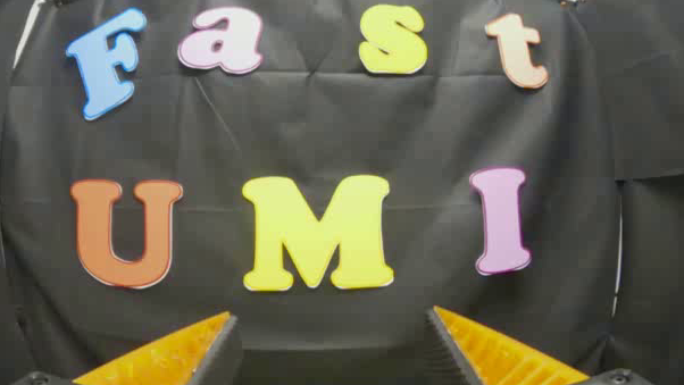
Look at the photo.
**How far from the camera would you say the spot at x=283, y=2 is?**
Close to 101.5 centimeters.

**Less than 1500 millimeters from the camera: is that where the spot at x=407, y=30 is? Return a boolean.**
True

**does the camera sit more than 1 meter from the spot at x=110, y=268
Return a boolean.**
False

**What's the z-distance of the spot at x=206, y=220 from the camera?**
Its depth is about 83.7 centimeters.

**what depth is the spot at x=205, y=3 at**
Looks like 99.6 centimeters.

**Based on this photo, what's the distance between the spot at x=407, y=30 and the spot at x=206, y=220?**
The distance is about 85.7 centimeters.

